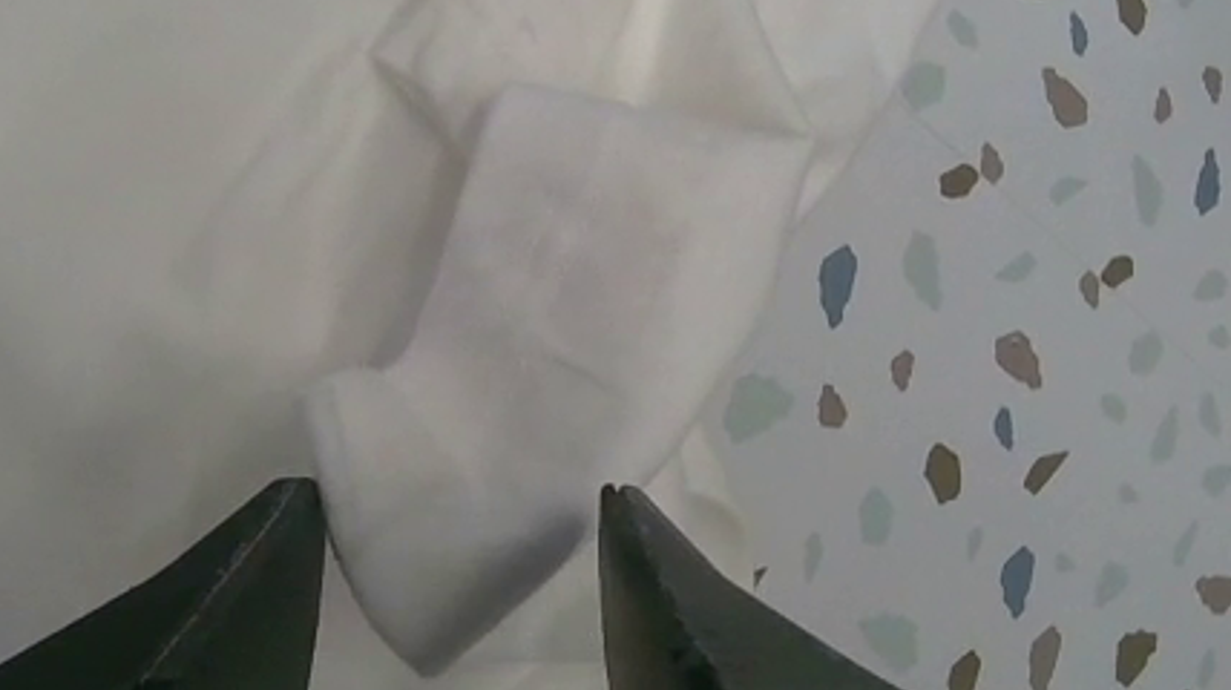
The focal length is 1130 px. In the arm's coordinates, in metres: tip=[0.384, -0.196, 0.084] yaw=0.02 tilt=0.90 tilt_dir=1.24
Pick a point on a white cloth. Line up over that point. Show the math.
White cloth: pixel (358, 24)
Going straight down, the gripper lands at: (413, 484)
Error right in the image ≈ 0.000 m
Error up in the image ≈ 0.074 m
Image right, in the arm's axes = (cos(yaw), sin(yaw)) = (cos(0.02), sin(0.02)) = (1.000, 0.020)
Image up, in the arm's axes = (-sin(yaw), cos(yaw)) = (-0.020, 1.000)
Move = error right * image right + error up * image up = 0.000 * (1.000, 0.020) + 0.074 * (-0.020, 1.000) = (-0.001, 0.074) m
Goal = tip + move = (0.384, -0.196) + (-0.001, 0.074) = (0.383, -0.122) m
Length of the move = sqrt((-0.001)^2 + 0.074^2) = 0.074 m
Lined up before the move (within 0.02 m)? 0.074 >= 0.02, so no
